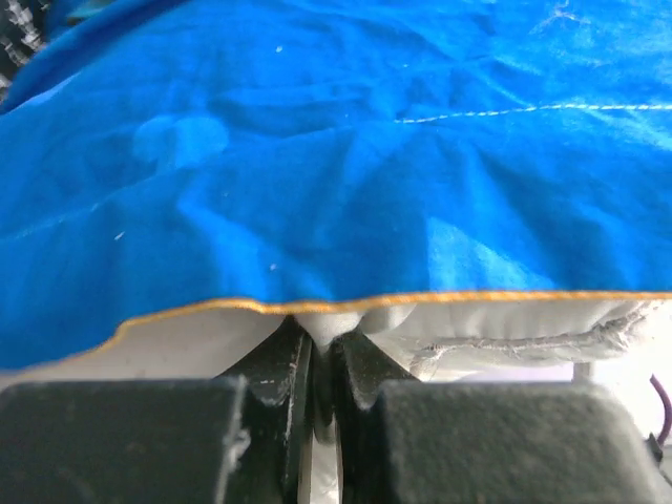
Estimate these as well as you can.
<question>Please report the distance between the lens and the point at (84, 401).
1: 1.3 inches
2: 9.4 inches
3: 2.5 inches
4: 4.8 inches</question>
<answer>1</answer>
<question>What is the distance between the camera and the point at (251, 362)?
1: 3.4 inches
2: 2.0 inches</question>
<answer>1</answer>
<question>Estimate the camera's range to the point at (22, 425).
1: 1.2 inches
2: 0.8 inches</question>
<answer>1</answer>
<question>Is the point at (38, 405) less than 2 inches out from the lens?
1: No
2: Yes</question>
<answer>2</answer>
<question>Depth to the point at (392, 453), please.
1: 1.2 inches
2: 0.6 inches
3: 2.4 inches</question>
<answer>1</answer>
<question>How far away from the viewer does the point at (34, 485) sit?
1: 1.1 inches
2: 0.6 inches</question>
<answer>1</answer>
